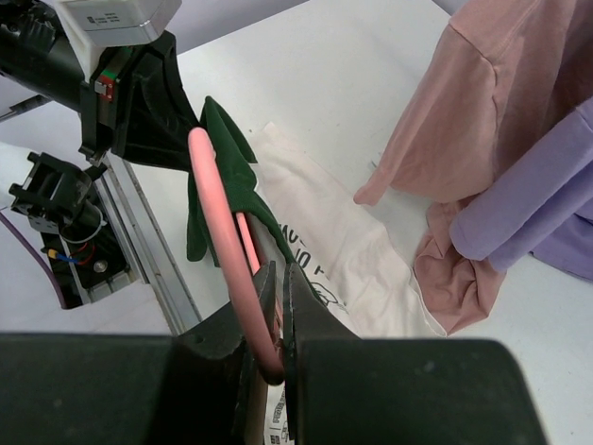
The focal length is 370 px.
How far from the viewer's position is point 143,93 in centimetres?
23.7

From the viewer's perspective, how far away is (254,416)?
6.6cm

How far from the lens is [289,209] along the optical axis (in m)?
0.575

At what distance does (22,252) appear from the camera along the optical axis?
1.853 ft

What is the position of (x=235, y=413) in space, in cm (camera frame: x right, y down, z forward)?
(-1.0, 3.0, 5.7)

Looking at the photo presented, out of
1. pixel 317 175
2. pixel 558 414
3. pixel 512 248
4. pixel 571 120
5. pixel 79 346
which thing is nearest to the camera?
pixel 79 346

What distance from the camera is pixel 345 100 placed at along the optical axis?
674 mm

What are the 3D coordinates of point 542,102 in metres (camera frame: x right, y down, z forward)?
(0.236, -0.115, 0.352)

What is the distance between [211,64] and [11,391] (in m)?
0.783

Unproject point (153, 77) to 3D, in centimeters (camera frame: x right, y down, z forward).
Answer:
(-9.2, -9.3, 23.8)

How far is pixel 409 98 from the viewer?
2.196 feet

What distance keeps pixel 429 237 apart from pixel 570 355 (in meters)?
0.230

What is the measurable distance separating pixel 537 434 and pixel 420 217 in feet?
1.835

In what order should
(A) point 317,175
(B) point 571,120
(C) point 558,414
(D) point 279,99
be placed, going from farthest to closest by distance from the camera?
(D) point 279,99, (A) point 317,175, (C) point 558,414, (B) point 571,120

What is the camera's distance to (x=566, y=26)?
29.3cm

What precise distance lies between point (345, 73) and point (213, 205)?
0.703m

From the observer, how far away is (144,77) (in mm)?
230

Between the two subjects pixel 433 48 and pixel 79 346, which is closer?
pixel 79 346

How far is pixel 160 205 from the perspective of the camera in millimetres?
592

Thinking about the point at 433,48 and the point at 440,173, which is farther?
the point at 433,48

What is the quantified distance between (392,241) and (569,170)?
0.937 feet

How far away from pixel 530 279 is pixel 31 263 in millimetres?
735

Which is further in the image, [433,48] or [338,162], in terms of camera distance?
[433,48]
